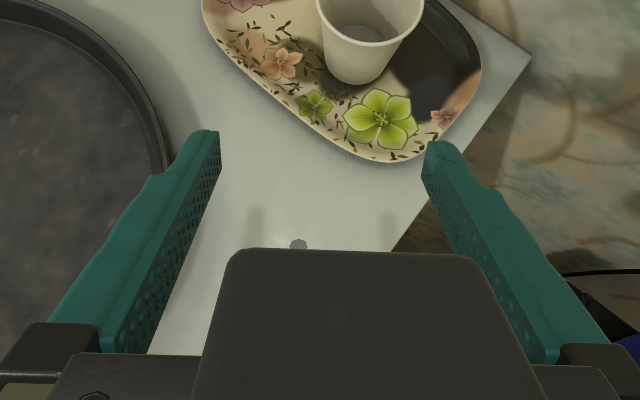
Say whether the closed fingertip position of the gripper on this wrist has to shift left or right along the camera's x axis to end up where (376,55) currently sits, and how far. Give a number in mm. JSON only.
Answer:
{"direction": "right", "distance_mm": 38}

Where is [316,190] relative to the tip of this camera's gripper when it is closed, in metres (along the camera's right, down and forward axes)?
(-0.004, 0.011, 0.163)

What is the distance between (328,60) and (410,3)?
7.3cm

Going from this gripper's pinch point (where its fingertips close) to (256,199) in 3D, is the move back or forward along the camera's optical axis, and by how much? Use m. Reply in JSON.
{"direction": "forward", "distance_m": 0.159}

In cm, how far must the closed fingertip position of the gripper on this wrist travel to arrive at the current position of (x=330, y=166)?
16.8

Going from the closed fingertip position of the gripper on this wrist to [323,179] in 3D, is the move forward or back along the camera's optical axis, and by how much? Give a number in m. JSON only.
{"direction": "forward", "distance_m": 0.165}

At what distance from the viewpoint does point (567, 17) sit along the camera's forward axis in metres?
0.318

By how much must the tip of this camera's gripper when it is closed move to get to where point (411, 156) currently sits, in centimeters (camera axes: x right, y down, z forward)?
(7.0, -1.6, 15.6)

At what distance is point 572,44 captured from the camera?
334 mm

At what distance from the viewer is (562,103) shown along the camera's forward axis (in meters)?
0.390

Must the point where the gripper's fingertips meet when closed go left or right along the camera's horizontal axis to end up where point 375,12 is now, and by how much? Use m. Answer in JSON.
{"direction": "right", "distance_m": 0.043}

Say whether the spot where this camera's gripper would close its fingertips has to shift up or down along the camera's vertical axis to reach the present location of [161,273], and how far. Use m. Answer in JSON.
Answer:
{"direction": "down", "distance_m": 0.036}

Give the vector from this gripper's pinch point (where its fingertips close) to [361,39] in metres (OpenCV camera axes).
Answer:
(0.034, -0.116, 0.183)

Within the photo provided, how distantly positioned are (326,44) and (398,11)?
6.1 cm

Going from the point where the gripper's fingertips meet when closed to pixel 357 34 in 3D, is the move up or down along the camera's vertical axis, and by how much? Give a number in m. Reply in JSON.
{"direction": "up", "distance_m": 0.121}

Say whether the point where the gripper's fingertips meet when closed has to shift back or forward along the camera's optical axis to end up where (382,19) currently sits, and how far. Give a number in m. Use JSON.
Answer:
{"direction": "forward", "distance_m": 0.169}

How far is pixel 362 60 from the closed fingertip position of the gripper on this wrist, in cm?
15.9

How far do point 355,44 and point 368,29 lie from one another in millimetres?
91

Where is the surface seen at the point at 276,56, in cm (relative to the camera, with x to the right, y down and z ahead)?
(-3.6, -12.0, 35.0)

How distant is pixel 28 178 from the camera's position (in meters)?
0.317
